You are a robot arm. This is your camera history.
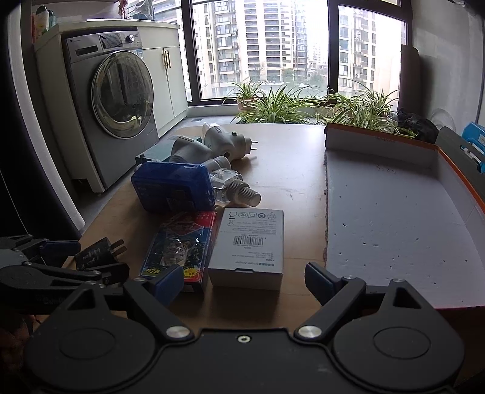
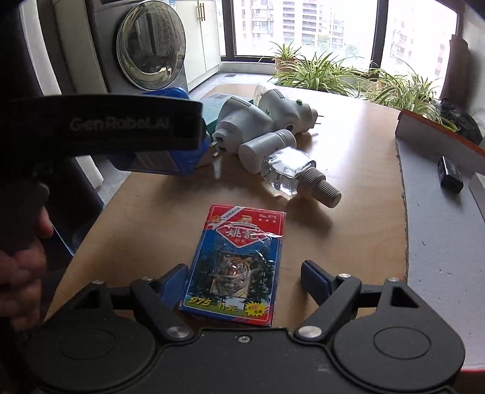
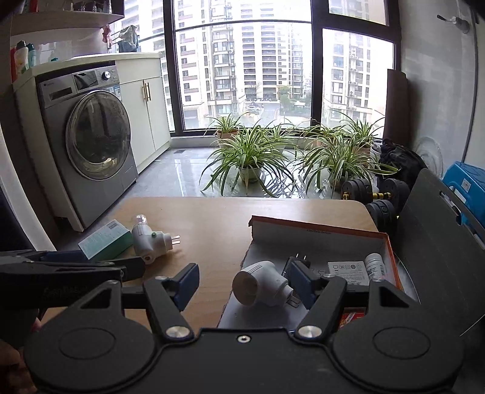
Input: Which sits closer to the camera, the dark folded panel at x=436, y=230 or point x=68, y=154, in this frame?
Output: the dark folded panel at x=436, y=230
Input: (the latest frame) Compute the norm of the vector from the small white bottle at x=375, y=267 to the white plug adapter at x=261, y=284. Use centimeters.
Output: 17.0 centimeters
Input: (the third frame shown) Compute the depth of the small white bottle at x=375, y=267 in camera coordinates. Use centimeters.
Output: 28.0 centimeters
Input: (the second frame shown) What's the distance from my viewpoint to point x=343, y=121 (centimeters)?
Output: 30.6 centimeters
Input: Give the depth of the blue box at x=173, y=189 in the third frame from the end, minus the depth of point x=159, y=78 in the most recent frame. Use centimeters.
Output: -132.3 centimeters
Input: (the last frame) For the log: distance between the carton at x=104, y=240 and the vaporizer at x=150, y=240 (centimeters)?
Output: 10.9 centimeters
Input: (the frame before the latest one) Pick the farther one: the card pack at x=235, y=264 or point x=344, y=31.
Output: point x=344, y=31
